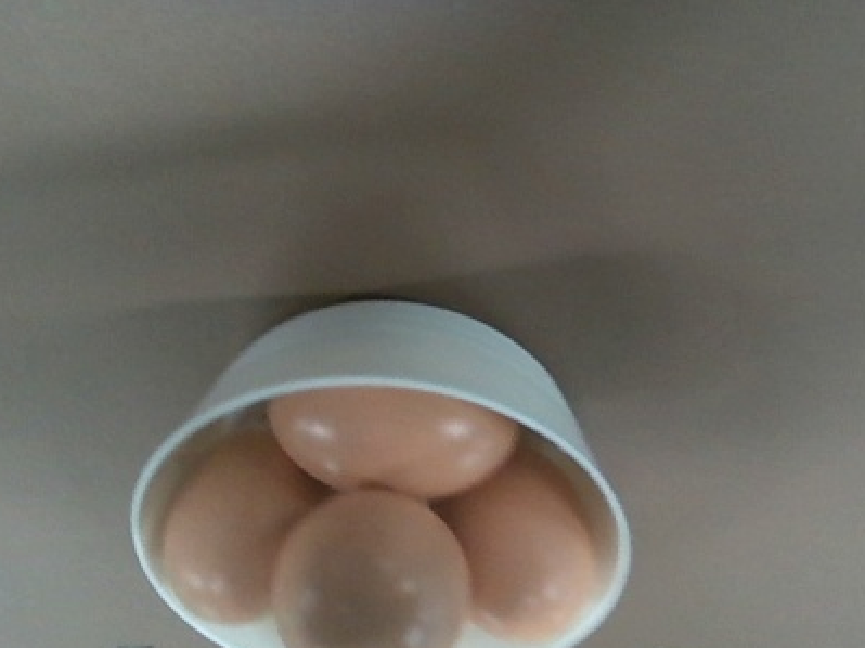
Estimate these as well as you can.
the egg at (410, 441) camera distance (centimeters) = 18
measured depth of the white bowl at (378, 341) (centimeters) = 18
